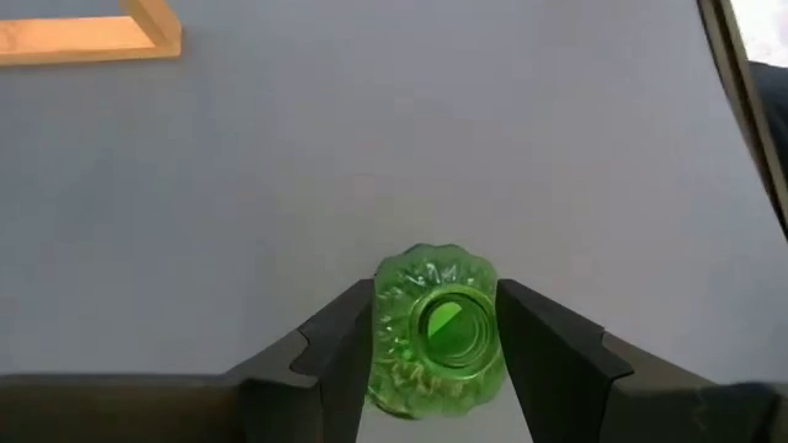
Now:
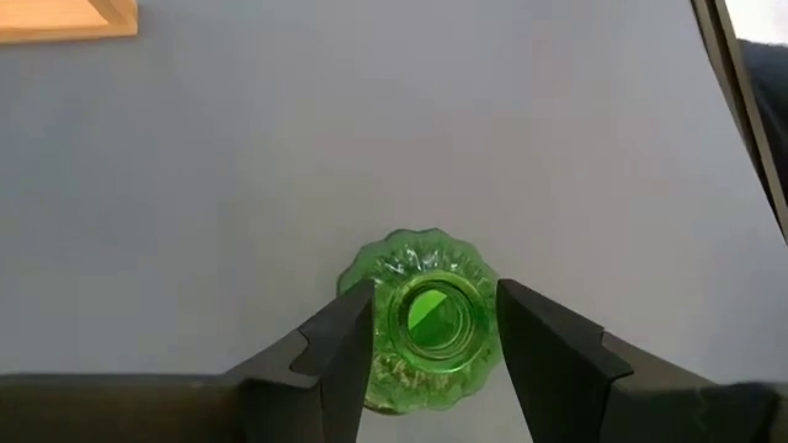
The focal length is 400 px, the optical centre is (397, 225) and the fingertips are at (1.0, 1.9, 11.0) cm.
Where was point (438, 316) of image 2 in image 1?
[455, 326]
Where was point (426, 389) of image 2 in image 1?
[441, 395]
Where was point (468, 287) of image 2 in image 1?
[485, 300]
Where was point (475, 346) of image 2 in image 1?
[490, 356]
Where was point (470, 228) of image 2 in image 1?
[486, 239]
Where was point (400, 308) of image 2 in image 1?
[420, 318]
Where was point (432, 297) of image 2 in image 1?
[449, 308]
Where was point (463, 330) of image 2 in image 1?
[479, 340]
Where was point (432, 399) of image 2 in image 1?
[447, 405]
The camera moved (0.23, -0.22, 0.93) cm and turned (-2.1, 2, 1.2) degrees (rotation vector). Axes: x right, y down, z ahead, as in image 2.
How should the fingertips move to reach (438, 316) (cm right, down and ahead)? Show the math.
Match in image 1: (455, 326)
Lens distortion: small
With the camera's turn undone = (455, 326) rotated by (2.1, -2, -1.2) degrees = (442, 309)
Disparity in y = 309 - 316 = -7 px, too small to triangulate
Estimated depth ~ 10.9 cm
Right of the camera = (x - centre x) * depth / focal length = (438 - 397) * 10.9 / 400 = 1.1 cm
Down from the camera = (y - centre y) * depth / focal length = (316 - 225) * 10.9 / 400 = 2.5 cm
From the fingertips = (right, down, depth) - fingertips = (1.1, 2.5, 10.9) - (1.0, 1.9, 11.0) = (0.1, 0.6, -0.1) cm
Between the fingers? yes
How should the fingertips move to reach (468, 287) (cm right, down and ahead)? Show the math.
Match in image 1: (485, 300)
Lens distortion: small
With the camera's turn undone = (485, 300) rotated by (2.1, -2, -1.2) degrees = (471, 283)
Disparity in y = 283 - 287 = -4 px, too small to triangulate
Estimated depth ~ 11.1 cm
Right of the camera = (x - centre x) * depth / focal length = (468 - 397) * 11.1 / 400 = 2.0 cm
Down from the camera = (y - centre y) * depth / focal length = (287 - 225) * 11.1 / 400 = 1.7 cm
From the fingertips = (right, down, depth) - fingertips = (2.0, 1.7, 11.1) - (1.0, 1.9, 11.0) = (1.0, -0.2, 0.1) cm
Between the fingers? yes
